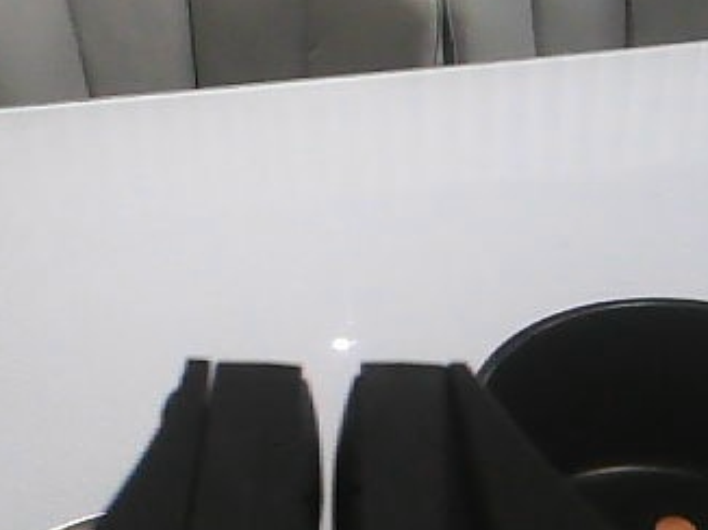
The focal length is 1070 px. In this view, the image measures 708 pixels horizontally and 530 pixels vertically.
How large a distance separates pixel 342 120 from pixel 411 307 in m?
0.263

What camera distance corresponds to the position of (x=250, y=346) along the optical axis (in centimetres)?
58.2

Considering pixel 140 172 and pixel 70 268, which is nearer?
pixel 70 268

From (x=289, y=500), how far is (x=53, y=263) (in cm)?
59.9

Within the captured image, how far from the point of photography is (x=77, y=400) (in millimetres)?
546

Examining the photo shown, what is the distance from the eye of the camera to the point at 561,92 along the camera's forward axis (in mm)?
865

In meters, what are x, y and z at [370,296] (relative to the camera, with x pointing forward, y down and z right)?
(0.620, 0.018, 0.009)

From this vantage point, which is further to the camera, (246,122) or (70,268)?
(246,122)

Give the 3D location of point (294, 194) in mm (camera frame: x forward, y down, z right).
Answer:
(730, -48, -41)

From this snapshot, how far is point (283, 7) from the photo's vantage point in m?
1.133

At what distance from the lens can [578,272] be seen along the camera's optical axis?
0.638 m

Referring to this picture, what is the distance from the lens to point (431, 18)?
108.0 cm

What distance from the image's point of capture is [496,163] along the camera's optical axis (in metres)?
0.760

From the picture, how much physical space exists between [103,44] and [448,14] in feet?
1.191

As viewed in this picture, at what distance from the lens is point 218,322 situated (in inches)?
23.73

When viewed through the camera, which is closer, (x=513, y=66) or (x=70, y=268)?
(x=70, y=268)

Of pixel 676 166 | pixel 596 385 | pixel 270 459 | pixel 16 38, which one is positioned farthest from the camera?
pixel 16 38

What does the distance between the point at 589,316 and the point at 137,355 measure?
0.833 ft

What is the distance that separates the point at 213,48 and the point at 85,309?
60.5 cm

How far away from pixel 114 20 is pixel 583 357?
2.625 ft

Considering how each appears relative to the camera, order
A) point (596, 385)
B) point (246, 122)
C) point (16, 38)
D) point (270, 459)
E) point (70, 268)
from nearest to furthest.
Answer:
1. point (270, 459)
2. point (596, 385)
3. point (70, 268)
4. point (246, 122)
5. point (16, 38)

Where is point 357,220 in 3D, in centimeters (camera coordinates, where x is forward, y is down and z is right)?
(69.6, -2.9, 0.2)

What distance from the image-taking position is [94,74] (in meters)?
1.113
